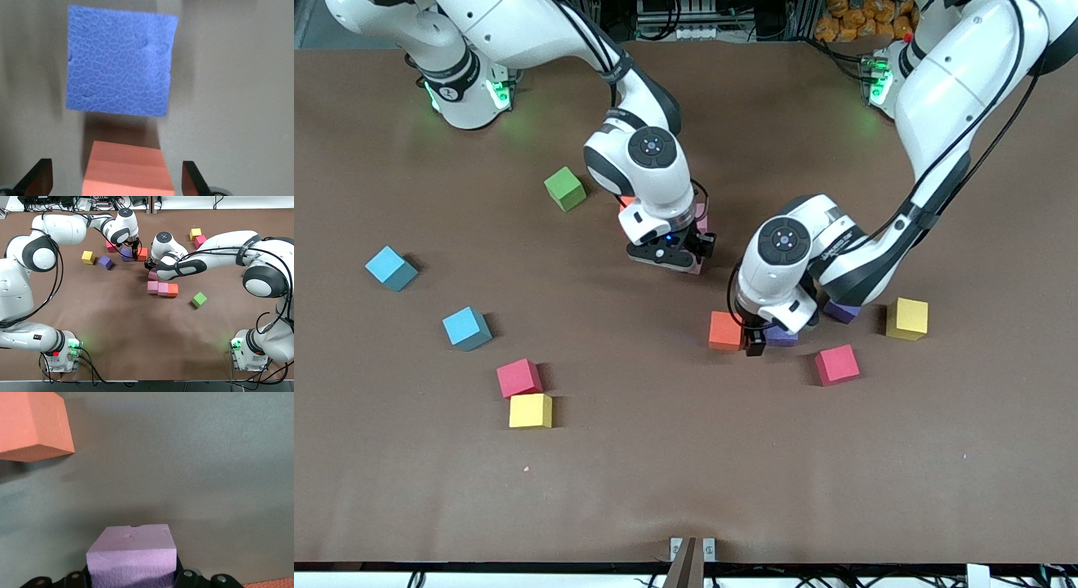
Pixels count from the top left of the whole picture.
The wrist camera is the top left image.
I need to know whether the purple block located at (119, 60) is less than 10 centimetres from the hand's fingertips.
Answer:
Yes.
